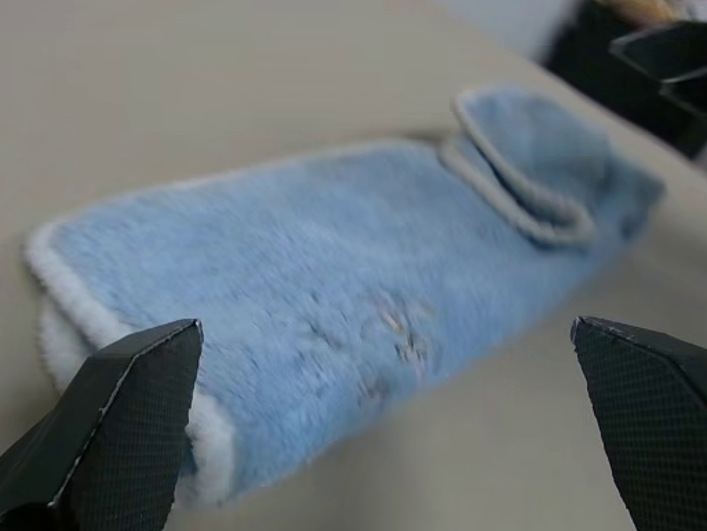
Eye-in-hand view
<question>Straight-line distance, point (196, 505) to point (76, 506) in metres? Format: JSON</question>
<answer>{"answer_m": 0.067}</answer>
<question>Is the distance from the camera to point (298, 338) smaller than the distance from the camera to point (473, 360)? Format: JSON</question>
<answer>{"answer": true}</answer>
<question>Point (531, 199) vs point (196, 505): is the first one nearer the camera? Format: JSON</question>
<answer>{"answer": false}</answer>
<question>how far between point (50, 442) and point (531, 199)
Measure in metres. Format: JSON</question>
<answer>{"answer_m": 0.244}</answer>
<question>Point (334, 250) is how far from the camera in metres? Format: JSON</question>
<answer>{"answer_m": 0.189}</answer>
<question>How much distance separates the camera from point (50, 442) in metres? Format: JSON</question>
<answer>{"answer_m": 0.060}</answer>
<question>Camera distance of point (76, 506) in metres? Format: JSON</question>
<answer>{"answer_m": 0.057}</answer>
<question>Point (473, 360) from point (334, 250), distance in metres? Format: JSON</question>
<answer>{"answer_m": 0.066}</answer>
